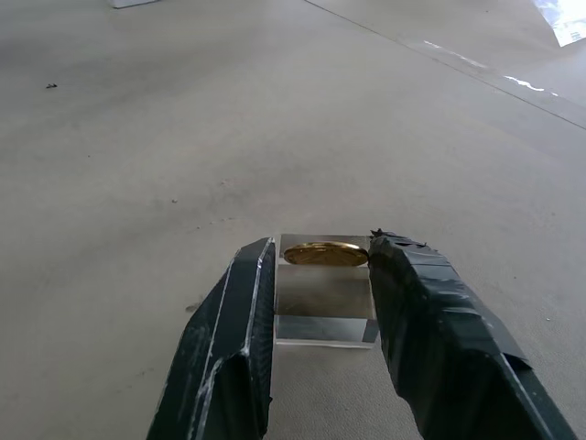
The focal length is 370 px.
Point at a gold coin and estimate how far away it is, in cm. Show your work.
Pixel: (324, 252)
Edge pixels: (284, 254), (367, 254)
Size in the image = 367 - 284 = 83 px
True size ≈ 2.3 cm
Depth = focal length · true size / size in the image = 370 · 2.3 / 83 = 10.3 cm
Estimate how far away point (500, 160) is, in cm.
18.3
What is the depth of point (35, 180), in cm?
15.8
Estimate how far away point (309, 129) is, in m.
0.190
